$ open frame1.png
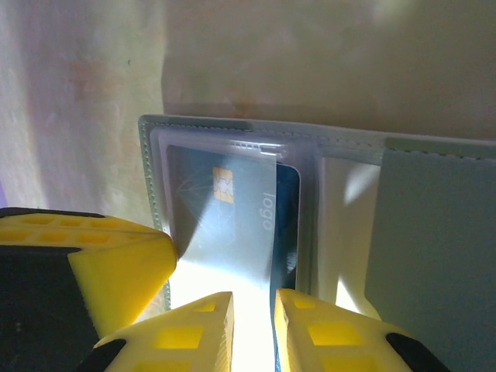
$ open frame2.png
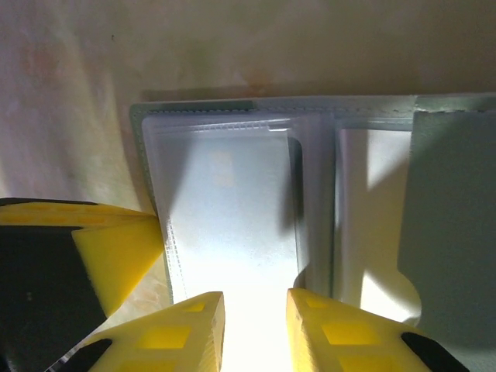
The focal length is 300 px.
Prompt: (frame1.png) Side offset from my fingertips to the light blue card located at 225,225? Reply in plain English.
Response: About 10 mm left, I think.

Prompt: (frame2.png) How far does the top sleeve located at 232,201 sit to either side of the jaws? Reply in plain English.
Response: I'd say 8 mm left.

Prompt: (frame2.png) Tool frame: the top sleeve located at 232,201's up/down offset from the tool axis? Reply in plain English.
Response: Offset is 21 mm up.

